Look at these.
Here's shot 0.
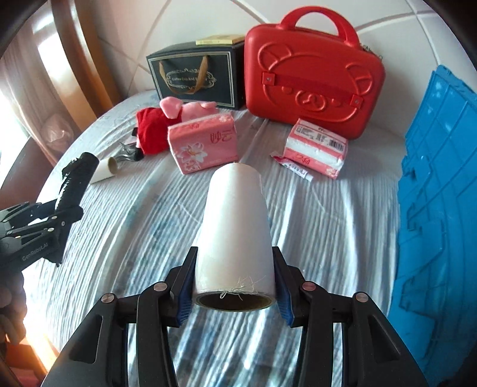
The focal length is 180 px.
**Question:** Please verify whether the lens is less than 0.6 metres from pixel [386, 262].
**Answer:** yes

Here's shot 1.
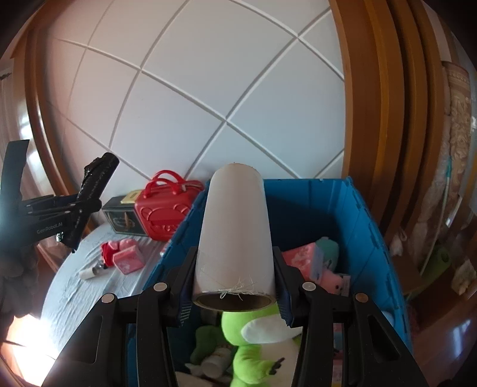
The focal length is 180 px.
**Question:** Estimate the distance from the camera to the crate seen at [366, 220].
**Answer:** Looking through the camera, the crate seen at [366, 220] is about 0.300 metres away.

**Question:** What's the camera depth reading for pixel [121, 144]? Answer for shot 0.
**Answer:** From the lens, pixel [121, 144] is about 0.413 metres away.

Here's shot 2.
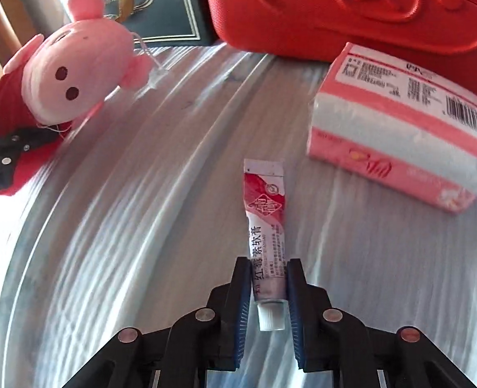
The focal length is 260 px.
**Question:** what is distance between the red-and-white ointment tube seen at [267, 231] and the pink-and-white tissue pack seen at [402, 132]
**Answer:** The vector from the red-and-white ointment tube seen at [267, 231] to the pink-and-white tissue pack seen at [402, 132] has a length of 0.097 metres.

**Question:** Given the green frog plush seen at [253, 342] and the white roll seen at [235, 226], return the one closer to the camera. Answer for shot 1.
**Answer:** Of the green frog plush seen at [253, 342] and the white roll seen at [235, 226], the camera is closer to the white roll.

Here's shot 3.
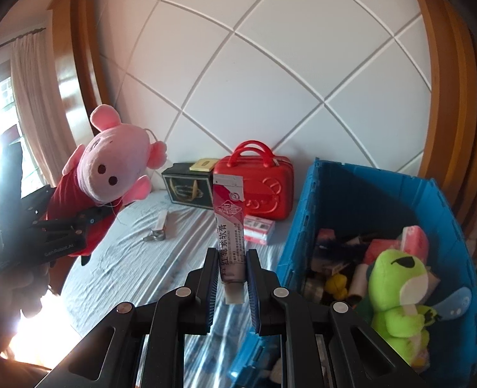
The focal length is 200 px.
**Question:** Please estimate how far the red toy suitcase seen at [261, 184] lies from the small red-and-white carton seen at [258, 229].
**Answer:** Straight-line distance, the red toy suitcase seen at [261, 184] to the small red-and-white carton seen at [258, 229]: 0.160 metres.

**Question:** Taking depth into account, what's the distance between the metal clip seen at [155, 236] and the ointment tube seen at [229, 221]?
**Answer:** The segment joining the metal clip seen at [155, 236] and the ointment tube seen at [229, 221] has a length of 0.726 metres.

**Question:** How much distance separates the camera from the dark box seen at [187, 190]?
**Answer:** The picture puts the dark box seen at [187, 190] at a depth of 0.863 metres.

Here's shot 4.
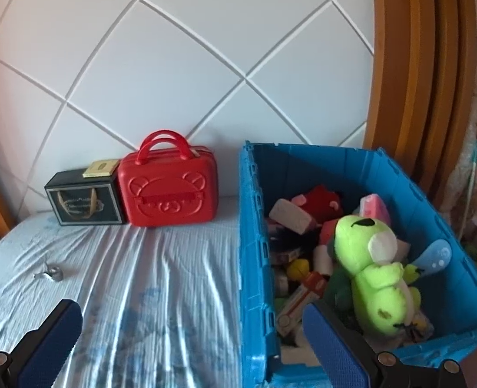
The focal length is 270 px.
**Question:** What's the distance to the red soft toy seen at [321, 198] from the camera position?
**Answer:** The picture puts the red soft toy seen at [321, 198] at a depth of 0.696 metres.

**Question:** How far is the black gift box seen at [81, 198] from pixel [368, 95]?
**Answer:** The Euclidean distance from the black gift box seen at [81, 198] to pixel [368, 95] measures 1.075 metres.

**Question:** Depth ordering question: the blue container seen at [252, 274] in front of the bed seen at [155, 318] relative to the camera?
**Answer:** yes

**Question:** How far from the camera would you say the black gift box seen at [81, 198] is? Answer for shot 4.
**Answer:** Looking through the camera, the black gift box seen at [81, 198] is about 0.781 metres away.

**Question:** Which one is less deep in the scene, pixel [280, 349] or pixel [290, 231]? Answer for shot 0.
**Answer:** Between pixel [280, 349] and pixel [290, 231], the lens is nearest to pixel [280, 349].

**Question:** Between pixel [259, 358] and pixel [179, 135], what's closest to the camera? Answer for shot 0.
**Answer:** Between pixel [259, 358] and pixel [179, 135], the one that comes first in depth is pixel [259, 358].

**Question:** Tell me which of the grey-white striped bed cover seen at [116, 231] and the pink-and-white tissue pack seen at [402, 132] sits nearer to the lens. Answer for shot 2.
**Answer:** Depth-wise, of the grey-white striped bed cover seen at [116, 231] and the pink-and-white tissue pack seen at [402, 132], the nearer is the pink-and-white tissue pack.

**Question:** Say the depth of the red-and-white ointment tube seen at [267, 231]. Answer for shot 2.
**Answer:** The red-and-white ointment tube seen at [267, 231] is at a depth of 0.133 metres.

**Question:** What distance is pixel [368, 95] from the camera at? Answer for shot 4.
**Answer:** Looking through the camera, pixel [368, 95] is about 0.863 metres away.

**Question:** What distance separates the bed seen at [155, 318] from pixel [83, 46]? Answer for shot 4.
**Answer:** A string stretched from the bed seen at [155, 318] to pixel [83, 46] would measure 0.824 metres.

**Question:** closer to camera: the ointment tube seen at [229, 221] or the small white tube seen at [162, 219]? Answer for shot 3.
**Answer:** Of the ointment tube seen at [229, 221] and the small white tube seen at [162, 219], the one in front from the camera's view is the ointment tube.

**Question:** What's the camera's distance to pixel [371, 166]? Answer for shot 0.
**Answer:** Pixel [371, 166] is at a depth of 0.338 metres.

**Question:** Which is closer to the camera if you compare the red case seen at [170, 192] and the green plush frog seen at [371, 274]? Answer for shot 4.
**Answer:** Checking the red case seen at [170, 192] against the green plush frog seen at [371, 274], the one with less depth is the green plush frog.

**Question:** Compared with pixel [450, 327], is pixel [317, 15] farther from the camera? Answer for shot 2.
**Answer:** yes

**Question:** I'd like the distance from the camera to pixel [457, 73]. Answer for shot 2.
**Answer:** Pixel [457, 73] is at a depth of 0.146 metres.

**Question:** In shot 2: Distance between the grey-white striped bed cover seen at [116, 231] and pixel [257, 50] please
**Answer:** The grey-white striped bed cover seen at [116, 231] and pixel [257, 50] are 0.204 metres apart.

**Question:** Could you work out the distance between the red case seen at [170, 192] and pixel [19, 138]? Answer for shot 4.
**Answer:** The vector from the red case seen at [170, 192] to pixel [19, 138] has a length of 0.648 metres.

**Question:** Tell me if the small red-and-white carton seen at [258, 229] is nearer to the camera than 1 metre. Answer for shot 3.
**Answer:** yes

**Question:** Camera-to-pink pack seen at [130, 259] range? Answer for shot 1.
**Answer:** Looking through the camera, the pink pack seen at [130, 259] is about 0.619 metres away.

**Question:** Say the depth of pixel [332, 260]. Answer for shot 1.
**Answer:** Measured from the camera, pixel [332, 260] is 0.387 metres away.

